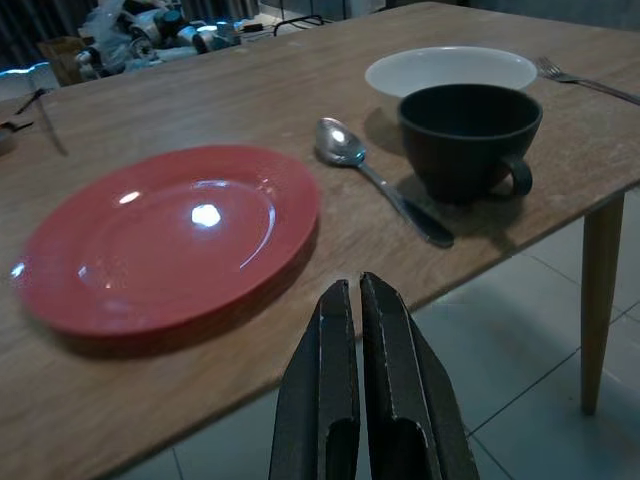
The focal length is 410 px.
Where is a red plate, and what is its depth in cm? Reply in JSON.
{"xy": [165, 233], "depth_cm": 30.3}
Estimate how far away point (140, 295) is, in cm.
25.5
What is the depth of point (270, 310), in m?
0.239
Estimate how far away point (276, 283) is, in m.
0.253
